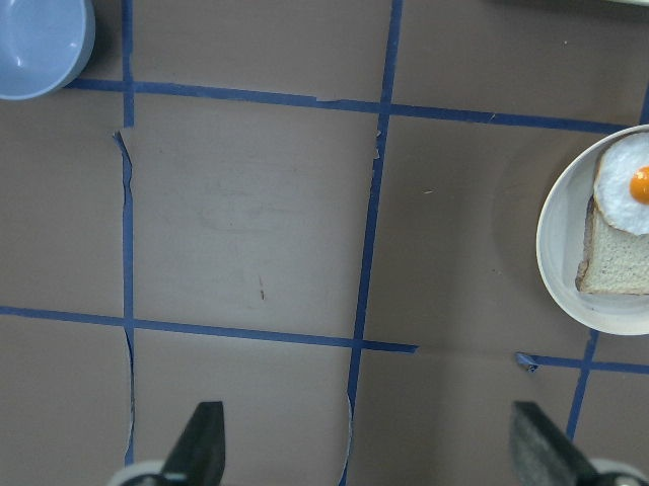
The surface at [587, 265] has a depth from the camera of 449 millimeters.
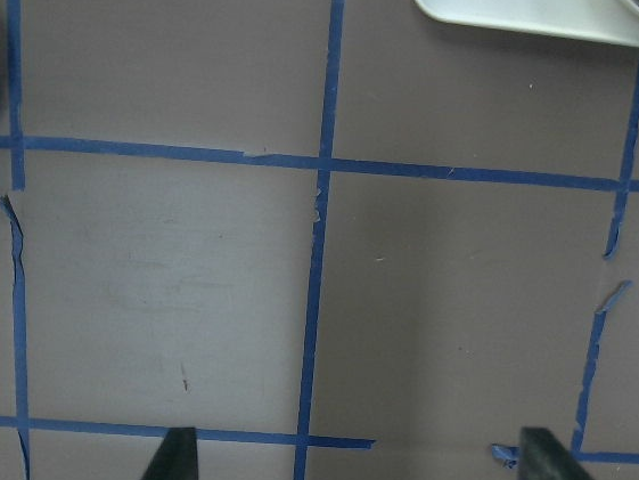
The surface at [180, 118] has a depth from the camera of 407 millimeters.
